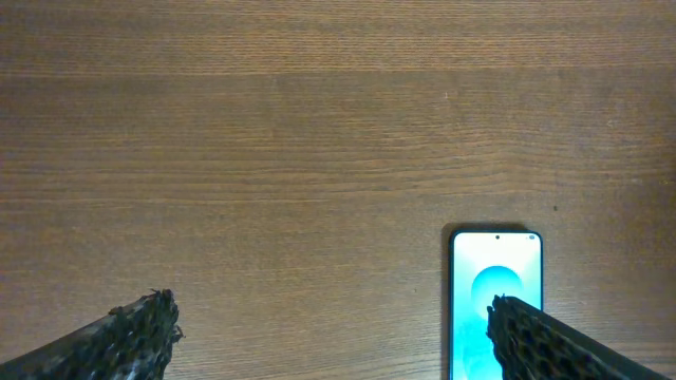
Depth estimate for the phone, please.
~27.7 centimetres

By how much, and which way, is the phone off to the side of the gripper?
right 12.9 centimetres

